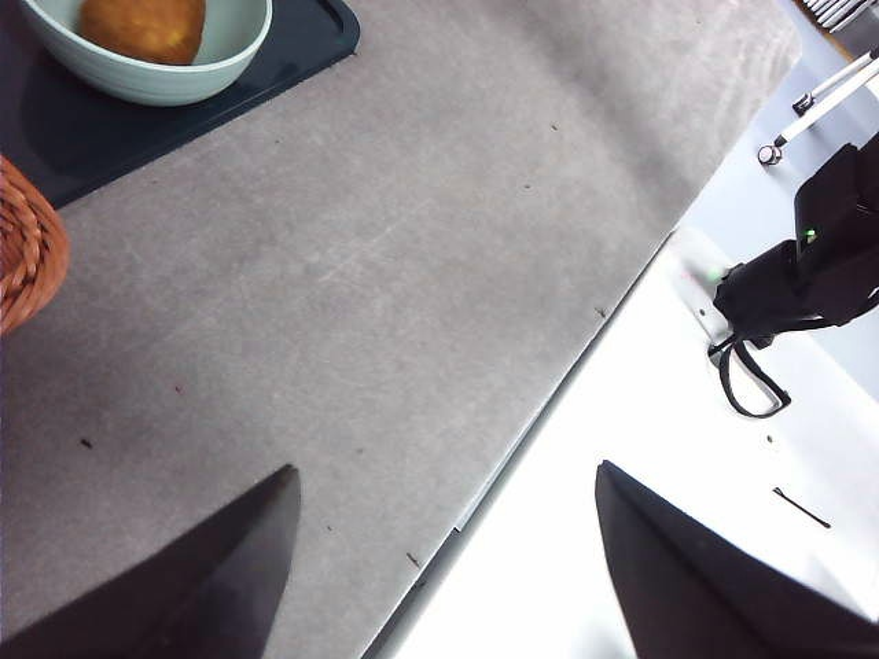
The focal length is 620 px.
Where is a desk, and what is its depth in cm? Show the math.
Location: (414, 247)
Edges: (171, 153), (531, 415)
Apparent size = sqrt((531 - 171)^2 + (415 - 153)^2) = 445 px
Actual size ≈ 25.3 cm
Depth = focal length * actual size / apparent size = 620 * 25.3 / 445 = 35.2 cm
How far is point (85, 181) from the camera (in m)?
0.308
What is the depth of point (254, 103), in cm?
37.5
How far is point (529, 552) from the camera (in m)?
0.345
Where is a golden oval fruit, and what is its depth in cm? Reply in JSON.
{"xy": [144, 24], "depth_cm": 30.9}
